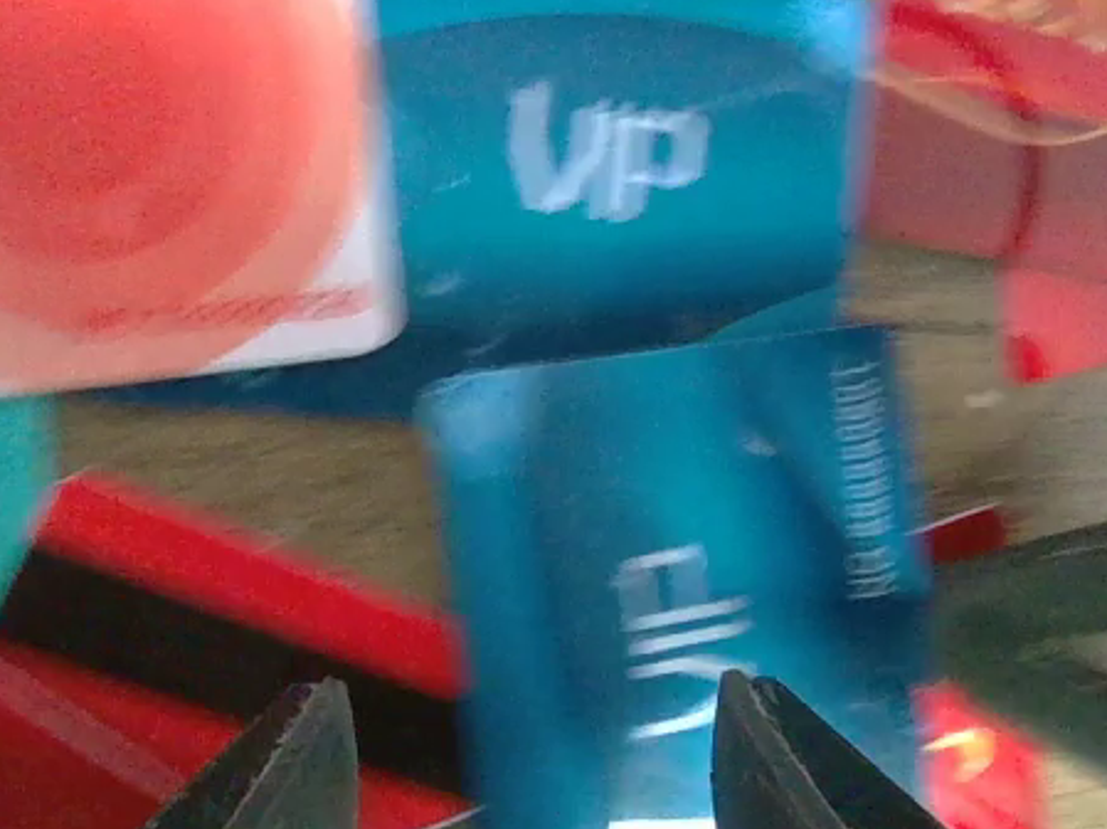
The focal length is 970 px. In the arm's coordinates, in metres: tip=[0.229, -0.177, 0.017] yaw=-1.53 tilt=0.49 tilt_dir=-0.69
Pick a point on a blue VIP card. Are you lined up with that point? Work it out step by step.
Blue VIP card: pixel (627, 117)
Going straight down, the gripper lands at: (512, 708)
Offset right in the picture ≈ 0.015 m
Offset up in the picture ≈ 0.061 m
Picture right, in the arm's axes = (cos(yaw), sin(yaw)) = (cos(-1.53), sin(-1.53)) = (0.041, -0.999)
Picture up, in the arm's axes = (-sin(yaw), cos(yaw)) = (0.999, 0.041)
Move = offset right × picture right + offset up × picture up = 0.015 × (0.041, -0.999) + 0.061 × (0.999, 0.041) = (0.062, -0.012) m
New position = tip + move = (0.229, -0.177) + (0.062, -0.012) = (0.291, -0.189) m
Distance to move = √(0.062² + (-0.012)²) = 0.063 m
Lined up (within 0.02 m)? 0.063 ≥ 0.02, so no
